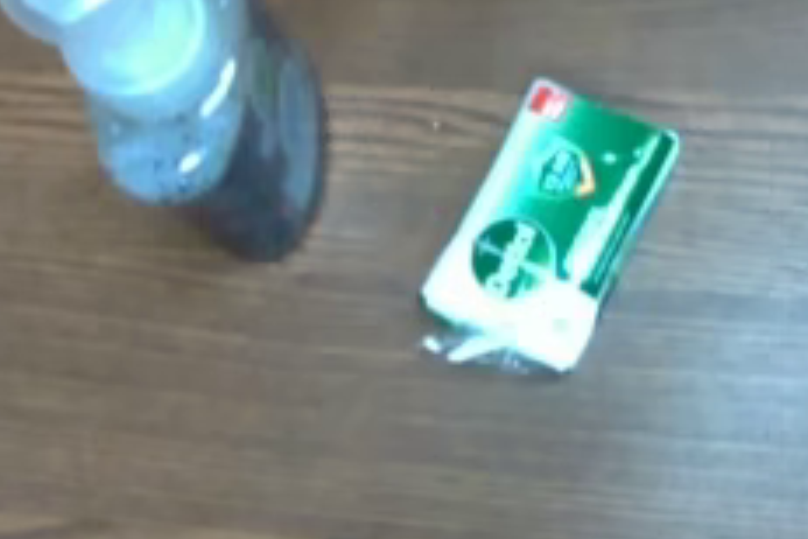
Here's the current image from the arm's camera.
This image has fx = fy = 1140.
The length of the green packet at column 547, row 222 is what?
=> 9.4 centimetres
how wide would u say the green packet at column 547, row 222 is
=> 5.5 centimetres
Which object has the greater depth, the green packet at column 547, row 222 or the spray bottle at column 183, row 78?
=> the green packet
